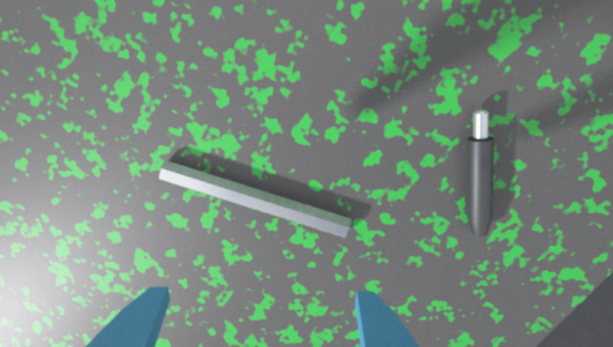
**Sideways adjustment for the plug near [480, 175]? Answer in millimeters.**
About 81 millimeters to the right.

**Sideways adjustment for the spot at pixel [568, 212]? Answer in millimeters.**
About 122 millimeters to the right.

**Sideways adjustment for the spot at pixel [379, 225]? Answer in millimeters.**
About 46 millimeters to the right.

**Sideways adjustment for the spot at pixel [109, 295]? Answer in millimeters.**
About 78 millimeters to the left.

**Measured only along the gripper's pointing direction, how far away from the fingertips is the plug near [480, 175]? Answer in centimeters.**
About 4.1 centimeters, forward only.

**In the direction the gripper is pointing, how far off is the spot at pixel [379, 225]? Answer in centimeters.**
About 4.8 centimeters along the axis.

